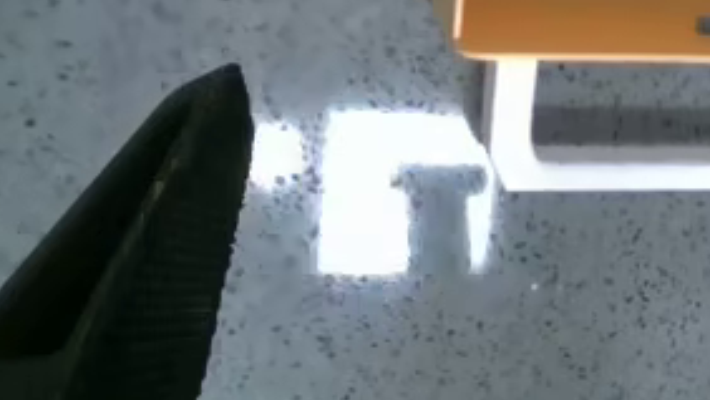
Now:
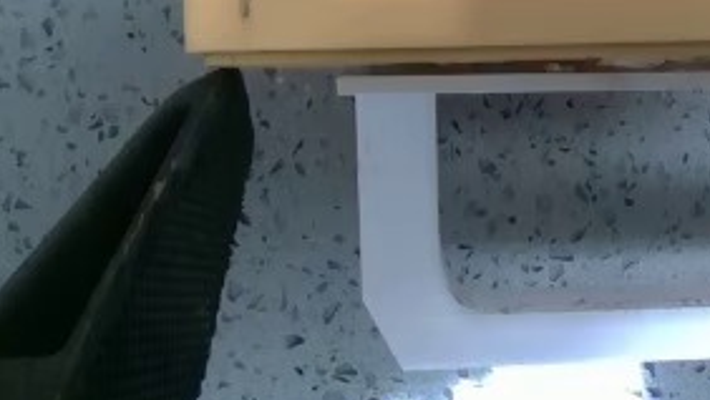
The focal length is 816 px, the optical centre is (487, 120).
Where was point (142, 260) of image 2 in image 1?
on the gripper
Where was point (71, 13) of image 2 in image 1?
out of view
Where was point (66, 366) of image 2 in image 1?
on the gripper
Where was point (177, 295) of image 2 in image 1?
on the gripper
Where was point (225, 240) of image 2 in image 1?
on the gripper
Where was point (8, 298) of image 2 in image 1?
on the gripper
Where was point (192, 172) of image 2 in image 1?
on the gripper
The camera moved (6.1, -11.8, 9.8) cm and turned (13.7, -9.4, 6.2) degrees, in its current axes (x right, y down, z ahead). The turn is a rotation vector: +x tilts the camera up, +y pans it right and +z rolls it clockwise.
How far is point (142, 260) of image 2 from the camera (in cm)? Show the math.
In image 1: it moves with the camera, so can't triangulate
Estimated depth ≈ 8.2 cm
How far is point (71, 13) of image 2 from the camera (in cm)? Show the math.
In image 1: out of view, so can't triangulate
Estimated depth ≈ 18.5 cm
